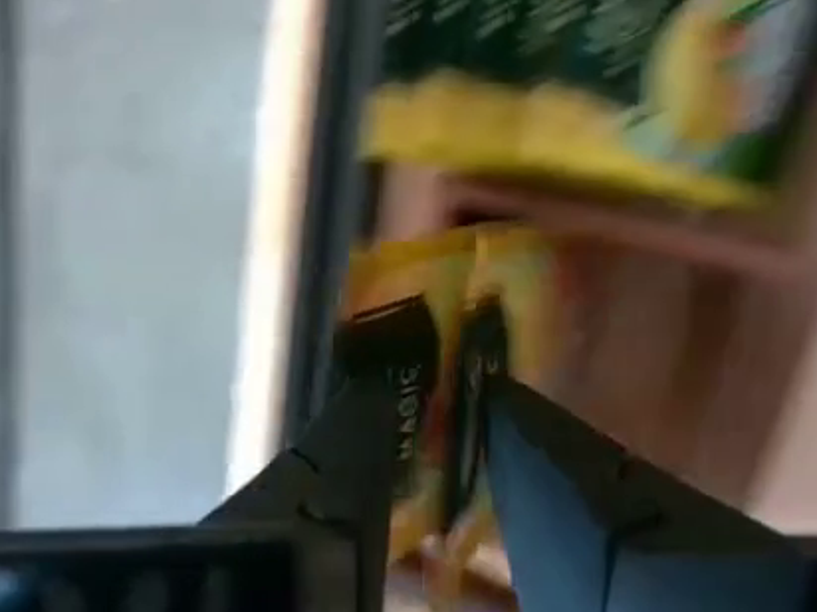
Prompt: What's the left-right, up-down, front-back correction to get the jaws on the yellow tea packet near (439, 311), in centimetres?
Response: left 0.1 centimeters, up 1.6 centimeters, forward 0.1 centimeters

